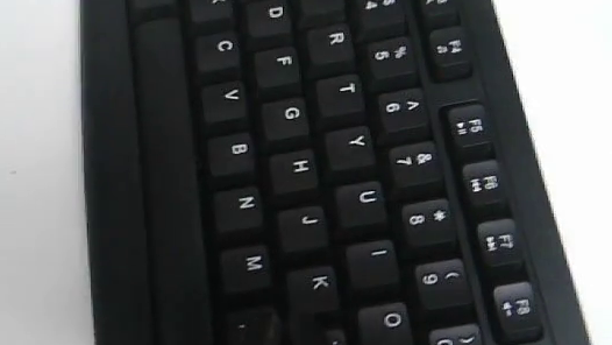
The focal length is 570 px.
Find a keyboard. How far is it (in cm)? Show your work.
Position in the image: (306, 139)
Endpoints: (90, 247), (561, 247)
Apparent size = 561 - 90 = 471 px
Actual size ~ 14.7 cm
Depth = focal length * actual size / apparent size = 570 * 14.7 / 471 = 17.8 cm
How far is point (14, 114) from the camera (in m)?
0.21
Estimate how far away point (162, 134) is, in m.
0.19
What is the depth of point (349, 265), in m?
0.17
